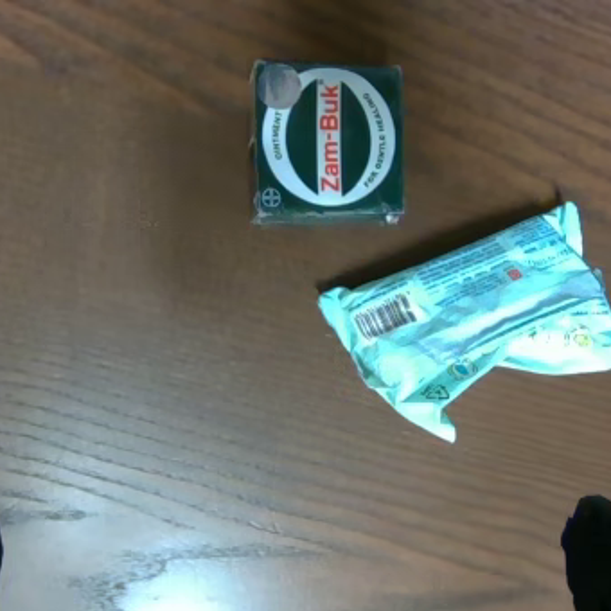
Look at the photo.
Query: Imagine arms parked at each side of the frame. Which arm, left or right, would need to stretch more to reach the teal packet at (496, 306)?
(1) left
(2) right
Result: (1)
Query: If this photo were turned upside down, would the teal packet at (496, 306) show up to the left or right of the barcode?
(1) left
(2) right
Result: (1)
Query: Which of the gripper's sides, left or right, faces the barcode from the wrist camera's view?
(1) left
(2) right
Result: (2)
